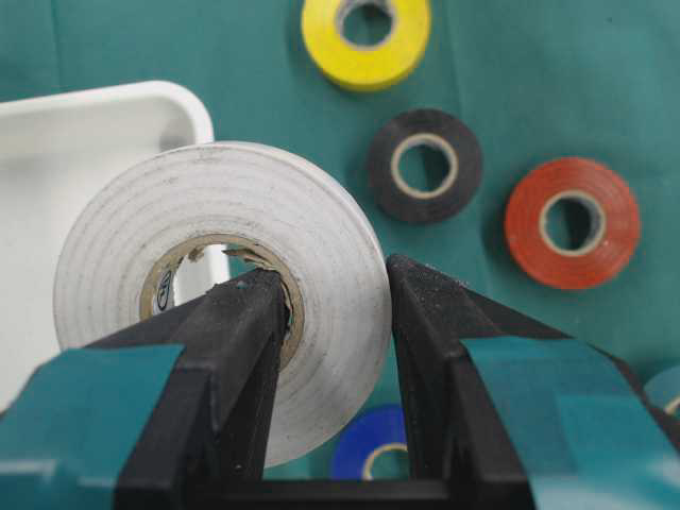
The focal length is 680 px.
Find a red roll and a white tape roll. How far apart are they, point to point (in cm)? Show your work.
Red roll: at (587, 181), depth ≈ 38.7 cm
White tape roll: at (258, 193), depth ≈ 14.4 cm
Offset across the image ≈ 16.4 cm
Depth offset = 38.7 − 14.4 = 24.3 cm
Total distance = √(offset across the image² + depth offset²) = √(16.4² + 24.3²) = 29.3 cm
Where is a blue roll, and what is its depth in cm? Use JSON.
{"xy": [374, 432], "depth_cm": 39.1}
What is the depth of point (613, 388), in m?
0.09
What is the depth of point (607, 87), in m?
0.41
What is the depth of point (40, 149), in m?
0.42
